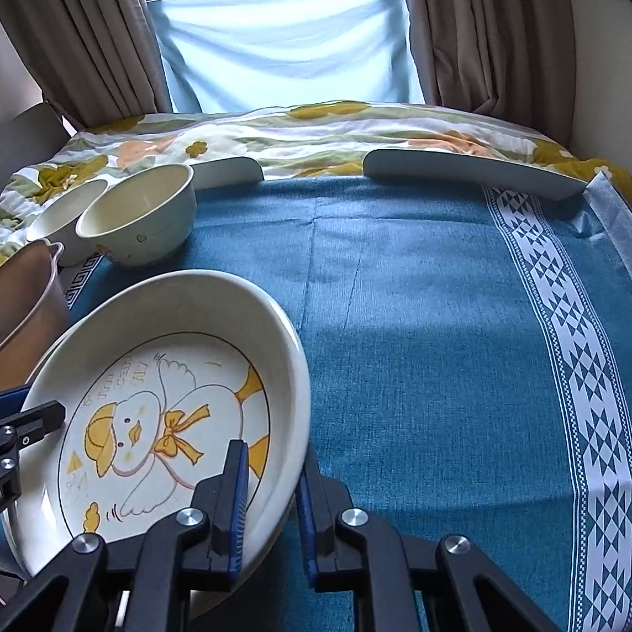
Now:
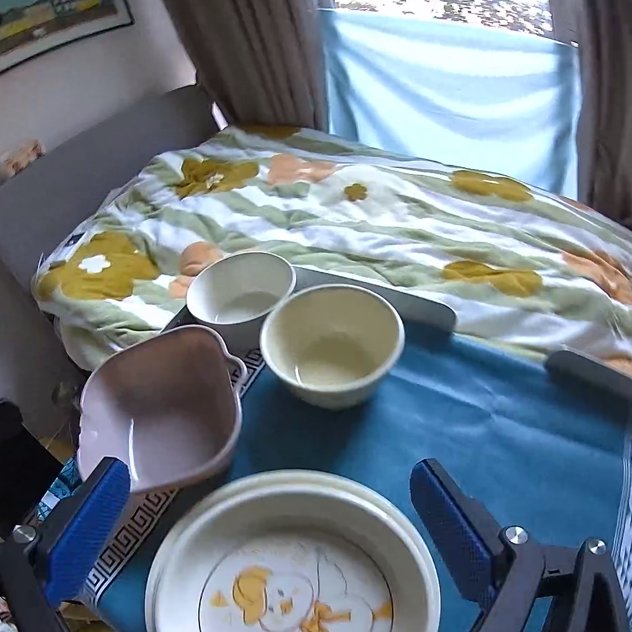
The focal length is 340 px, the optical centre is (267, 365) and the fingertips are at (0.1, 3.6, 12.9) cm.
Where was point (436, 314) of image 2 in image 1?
[241, 170]
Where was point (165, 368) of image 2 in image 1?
[17, 295]
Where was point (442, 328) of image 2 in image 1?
[250, 180]
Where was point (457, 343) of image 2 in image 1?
[267, 184]
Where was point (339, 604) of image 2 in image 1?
[192, 402]
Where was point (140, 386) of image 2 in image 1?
out of view
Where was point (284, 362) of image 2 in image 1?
[98, 232]
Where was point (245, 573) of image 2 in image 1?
[93, 420]
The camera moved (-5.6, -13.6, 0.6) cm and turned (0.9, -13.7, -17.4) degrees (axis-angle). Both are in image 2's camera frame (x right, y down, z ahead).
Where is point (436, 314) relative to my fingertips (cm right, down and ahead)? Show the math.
In image 1: (241, 170)
Lens distortion: too large to triangulate
Depth by eye ≈ 29.6 cm
Right of the camera ≈ 16.3 cm
Down from the camera ≈ -4.9 cm
Offset = (right, down, depth) − fingertips = (16.3, -4.9, 29.6) − (0.1, 3.6, 12.9) = (16.2, -8.5, 16.7) cm
Would the fingertips close on that exact spot? no
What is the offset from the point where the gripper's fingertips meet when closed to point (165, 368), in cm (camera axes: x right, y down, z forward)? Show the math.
In image 1: (17, 295)
Lens distortion: too large to triangulate
Depth by eye ≈ 31.7 cm
Right of the camera ≈ -9.9 cm
Down from the camera ≈ 0.3 cm
Offset = (right, down, depth) − fingertips = (-9.9, 0.3, 31.7) − (0.1, 3.6, 12.9) = (-10.0, -3.3, 18.8) cm
Would the fingertips close on that exact spot? no
